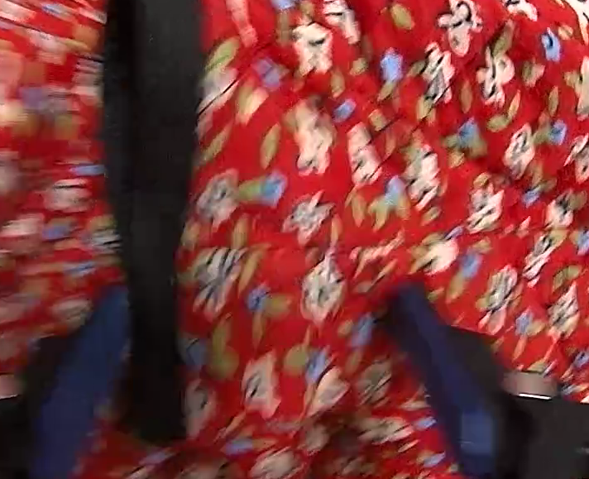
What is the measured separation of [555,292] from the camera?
0.138 m

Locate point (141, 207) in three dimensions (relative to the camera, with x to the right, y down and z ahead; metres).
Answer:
(-0.029, -0.006, 0.095)

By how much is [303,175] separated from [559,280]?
0.292 ft

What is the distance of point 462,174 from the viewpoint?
0.124 metres

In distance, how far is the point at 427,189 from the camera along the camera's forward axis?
121 mm

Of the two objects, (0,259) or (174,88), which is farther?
(0,259)

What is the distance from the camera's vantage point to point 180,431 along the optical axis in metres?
0.114

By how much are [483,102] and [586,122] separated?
0.111 feet

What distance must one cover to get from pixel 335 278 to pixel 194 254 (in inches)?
1.22

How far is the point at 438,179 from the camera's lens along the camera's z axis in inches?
4.78

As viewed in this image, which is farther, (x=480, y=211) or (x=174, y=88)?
(x=480, y=211)

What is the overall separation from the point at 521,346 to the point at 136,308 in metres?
0.105

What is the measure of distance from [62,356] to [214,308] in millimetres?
34

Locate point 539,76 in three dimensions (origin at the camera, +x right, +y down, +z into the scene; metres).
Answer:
(0.065, -0.040, 0.117)

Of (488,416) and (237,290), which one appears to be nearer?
(488,416)

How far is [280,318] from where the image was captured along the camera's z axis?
10.6 cm

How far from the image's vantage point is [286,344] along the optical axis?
108 millimetres

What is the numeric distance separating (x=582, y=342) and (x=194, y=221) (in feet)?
0.408

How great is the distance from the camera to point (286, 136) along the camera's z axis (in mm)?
100

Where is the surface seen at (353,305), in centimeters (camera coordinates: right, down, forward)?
(1.4, 1.5, 11.6)

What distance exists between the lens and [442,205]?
123mm
